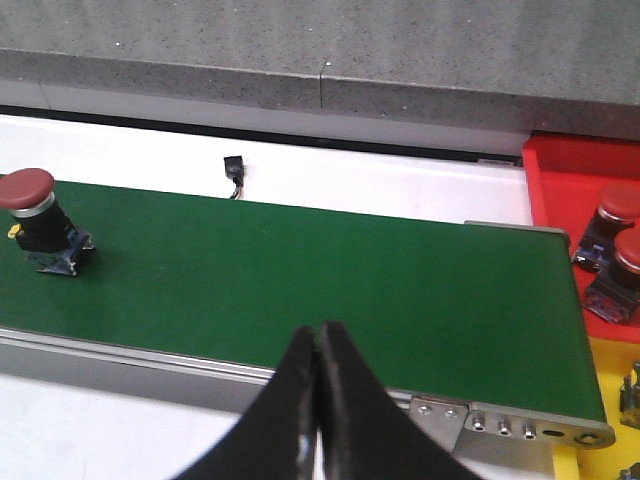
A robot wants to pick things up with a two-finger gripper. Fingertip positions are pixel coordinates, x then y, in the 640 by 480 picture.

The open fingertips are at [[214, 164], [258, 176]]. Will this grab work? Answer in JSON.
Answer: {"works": true}

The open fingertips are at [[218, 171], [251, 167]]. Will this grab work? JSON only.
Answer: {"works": true}

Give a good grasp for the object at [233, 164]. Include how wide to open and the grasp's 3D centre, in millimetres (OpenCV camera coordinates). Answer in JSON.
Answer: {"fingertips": [[218, 163], [253, 179]], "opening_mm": 52, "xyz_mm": [-90, -63, 546]}

